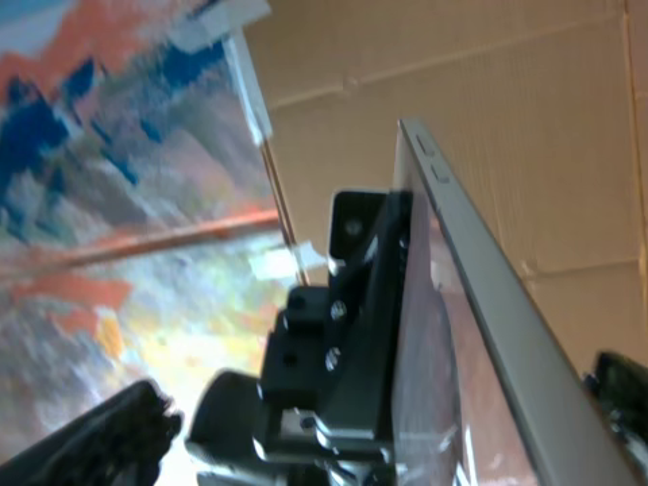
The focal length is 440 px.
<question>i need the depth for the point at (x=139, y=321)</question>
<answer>38.4 inches</answer>
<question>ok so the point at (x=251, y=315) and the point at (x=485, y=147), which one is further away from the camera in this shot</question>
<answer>the point at (x=251, y=315)</answer>
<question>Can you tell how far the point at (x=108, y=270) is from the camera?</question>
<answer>37.6 inches</answer>
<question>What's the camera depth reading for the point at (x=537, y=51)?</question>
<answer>24.4 inches</answer>
